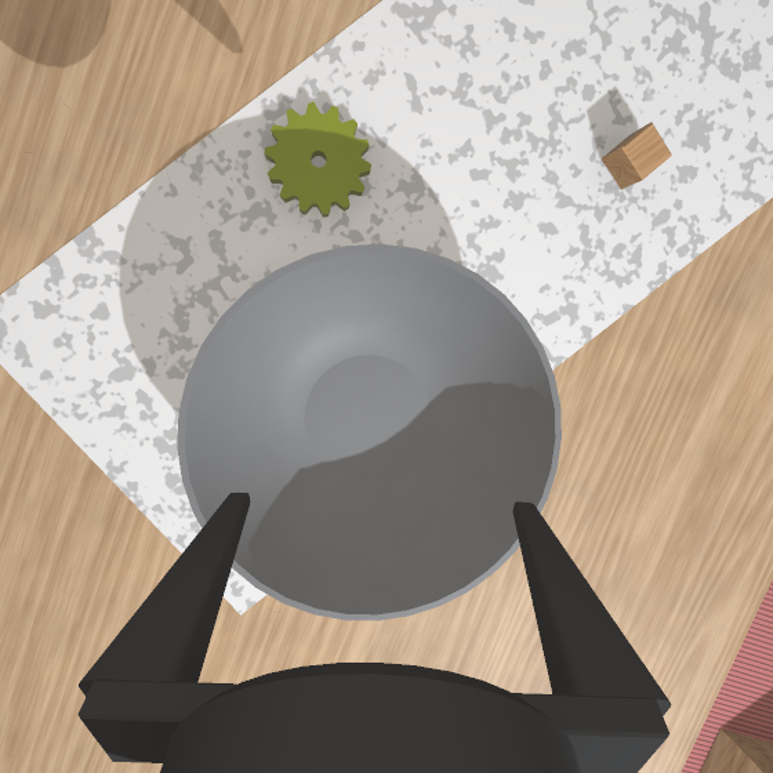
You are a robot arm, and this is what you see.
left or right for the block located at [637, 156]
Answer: Right.
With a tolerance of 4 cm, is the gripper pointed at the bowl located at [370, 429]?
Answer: No.
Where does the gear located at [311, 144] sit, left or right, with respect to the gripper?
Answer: Left.
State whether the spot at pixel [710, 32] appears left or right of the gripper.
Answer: Right.
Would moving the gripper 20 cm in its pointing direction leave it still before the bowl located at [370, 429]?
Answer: No.
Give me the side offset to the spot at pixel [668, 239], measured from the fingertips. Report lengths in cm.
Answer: 15.6 cm to the right.
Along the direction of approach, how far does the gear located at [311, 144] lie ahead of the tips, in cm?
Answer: 16.8 cm.
